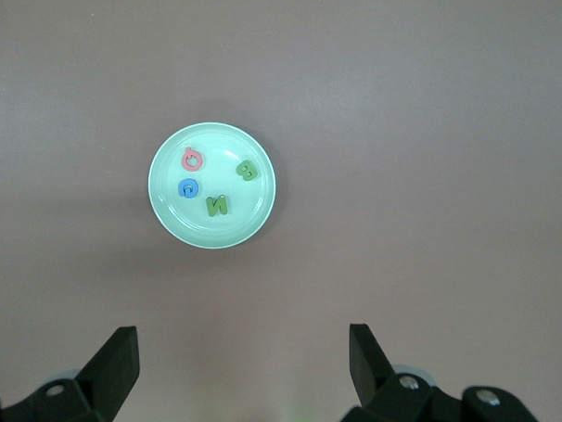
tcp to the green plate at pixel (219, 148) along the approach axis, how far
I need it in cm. 42.1 cm
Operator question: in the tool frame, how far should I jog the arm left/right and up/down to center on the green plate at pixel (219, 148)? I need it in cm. left by 6.1 cm, then up by 9.4 cm
